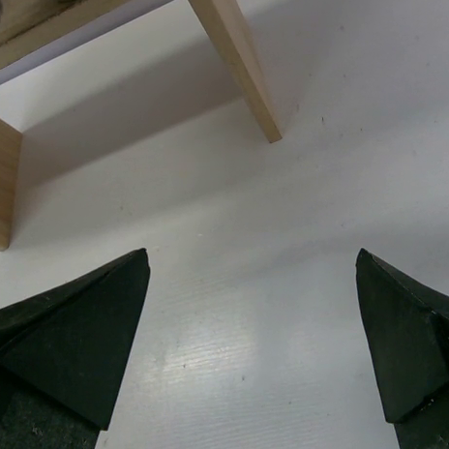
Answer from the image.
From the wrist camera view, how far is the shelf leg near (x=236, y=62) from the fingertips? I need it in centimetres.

22.1 cm

